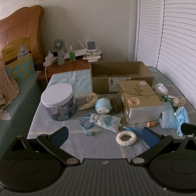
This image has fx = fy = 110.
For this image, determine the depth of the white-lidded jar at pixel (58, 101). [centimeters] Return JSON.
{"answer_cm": 28}

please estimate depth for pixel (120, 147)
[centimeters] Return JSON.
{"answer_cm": 24}

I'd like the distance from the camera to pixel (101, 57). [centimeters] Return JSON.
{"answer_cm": 91}

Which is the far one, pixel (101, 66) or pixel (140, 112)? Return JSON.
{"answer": "pixel (101, 66)"}

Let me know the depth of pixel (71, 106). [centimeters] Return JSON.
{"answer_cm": 31}

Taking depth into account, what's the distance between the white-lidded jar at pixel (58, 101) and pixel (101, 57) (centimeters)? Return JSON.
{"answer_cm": 74}

